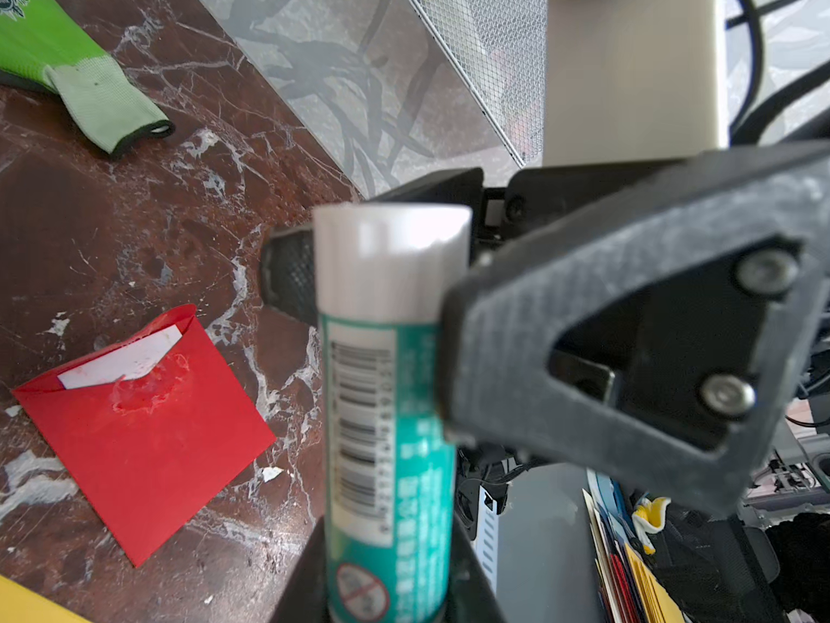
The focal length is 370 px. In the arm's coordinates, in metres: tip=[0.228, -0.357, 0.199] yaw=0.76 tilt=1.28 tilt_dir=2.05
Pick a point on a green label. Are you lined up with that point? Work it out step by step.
Green label: pixel (408, 491)
Going straight down, the gripper lands at: (155, 598)
Offset right in the image ~ -0.034 m, ignoring height (the point only appears right of the landing spot because of the viewpoint)
Offset up in the image ~ -0.007 m, ignoring height (the point only appears above the landing spot because of the viewpoint)
Image right, in the arm's axes = (cos(yaw), sin(yaw)) = (cos(0.76), sin(0.76)) = (0.725, 0.689)
Image up, in the arm's axes = (-sin(yaw), cos(yaw)) = (-0.689, 0.725)
Move = offset right * image right + offset up * image up = -0.034 * (0.725, 0.689) + (-0.007) * (-0.689, 0.725) = (-0.020, -0.029) m
Goal = tip + move = (0.228, -0.357) + (-0.020, -0.029) = (0.208, -0.386) m
Distance to move = sqrt((-0.020)**2 + (-0.029)**2) = 0.035 m
Lined up (within 0.02 m)? 0.035 >= 0.02, so no
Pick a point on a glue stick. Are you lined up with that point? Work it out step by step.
Glue stick: pixel (371, 539)
Going straight down, the gripper lands at: (155, 598)
Offset right in the image ~ -0.034 m, ignoring height (the point only appears right of the landing spot because of the viewpoint)
Offset up in the image ~ -0.011 m, ignoring height (the point only appears above the landing spot because of the viewpoint)
Image right, in the arm's axes = (cos(yaw), sin(yaw)) = (cos(0.76), sin(0.76)) = (0.725, 0.689)
Image up, in the arm's axes = (-sin(yaw), cos(yaw)) = (-0.689, 0.725)
Move = offset right * image right + offset up * image up = -0.034 * (0.725, 0.689) + (-0.011) * (-0.689, 0.725) = (-0.017, -0.031) m
Goal = tip + move = (0.228, -0.357) + (-0.017, -0.031) = (0.211, -0.388) m
Distance to move = sqrt((-0.017)**2 + (-0.031)**2) = 0.035 m
Lined up (within 0.02 m)? 0.035 >= 0.02, so no
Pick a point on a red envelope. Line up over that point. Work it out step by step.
Red envelope: pixel (153, 439)
Going straight down, the gripper lands at: (155, 598)
Offset right in the image ~ -0.032 m
Offset up in the image ~ 0.074 m
Image right, in the arm's axes = (cos(yaw), sin(yaw)) = (cos(0.76), sin(0.76)) = (0.725, 0.689)
Image up, in the arm's axes = (-sin(yaw), cos(yaw)) = (-0.689, 0.725)
Move = offset right * image right + offset up * image up = -0.032 * (0.725, 0.689) + 0.074 * (-0.689, 0.725) = (-0.074, 0.032) m
Goal = tip + move = (0.228, -0.357) + (-0.074, 0.032) = (0.154, -0.325) m
Distance to move = sqrt((-0.074)**2 + 0.032**2) = 0.081 m
Lined up to begin with (within 0.02 m)? 0.081 >= 0.02, so no
